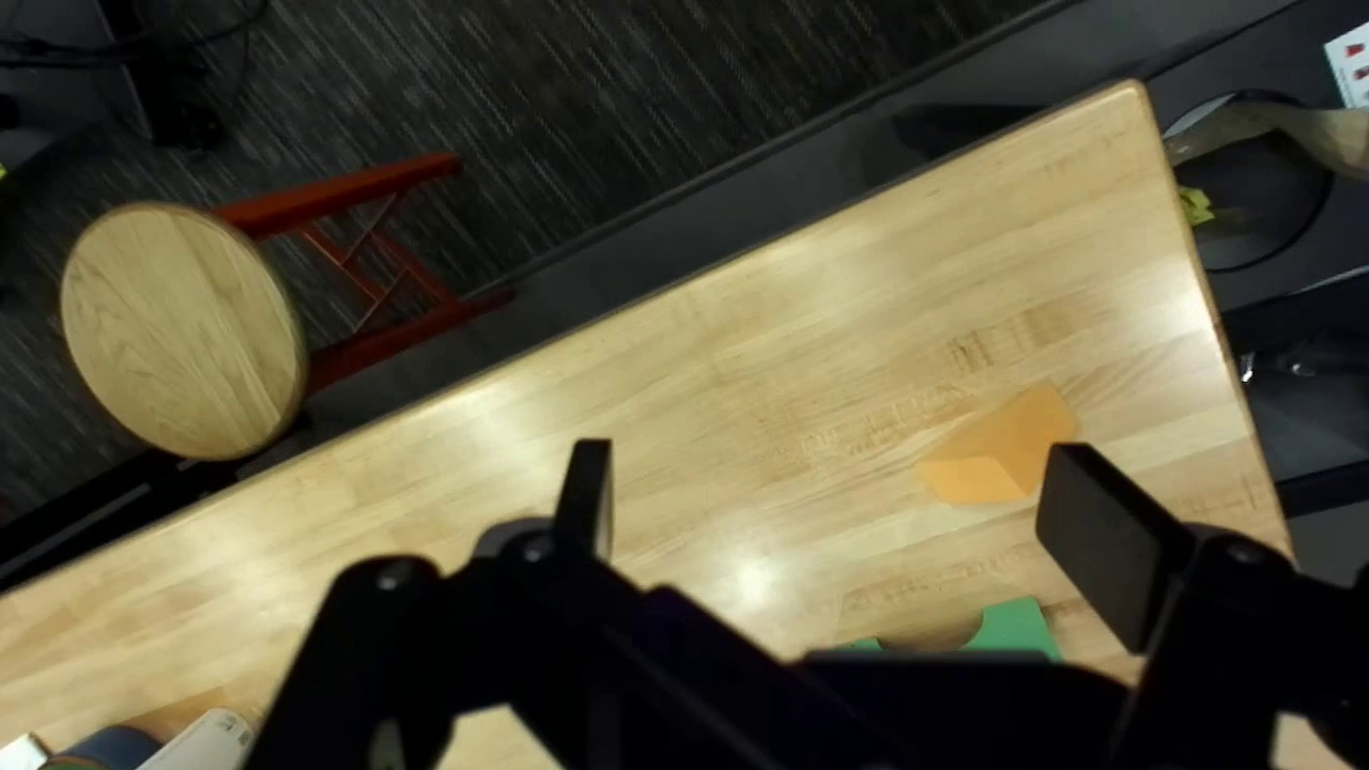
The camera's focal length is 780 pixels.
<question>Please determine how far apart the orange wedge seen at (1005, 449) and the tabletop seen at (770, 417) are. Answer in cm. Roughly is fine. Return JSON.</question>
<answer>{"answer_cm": 15}</answer>
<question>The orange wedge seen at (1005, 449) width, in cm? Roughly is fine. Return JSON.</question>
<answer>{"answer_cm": 6}</answer>
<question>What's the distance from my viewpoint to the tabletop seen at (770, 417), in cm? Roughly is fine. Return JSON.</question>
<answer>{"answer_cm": 55}</answer>
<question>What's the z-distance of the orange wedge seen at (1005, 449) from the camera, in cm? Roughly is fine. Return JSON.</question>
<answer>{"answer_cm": 48}</answer>
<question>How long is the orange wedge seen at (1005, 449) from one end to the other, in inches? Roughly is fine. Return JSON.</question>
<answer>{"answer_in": 4}</answer>
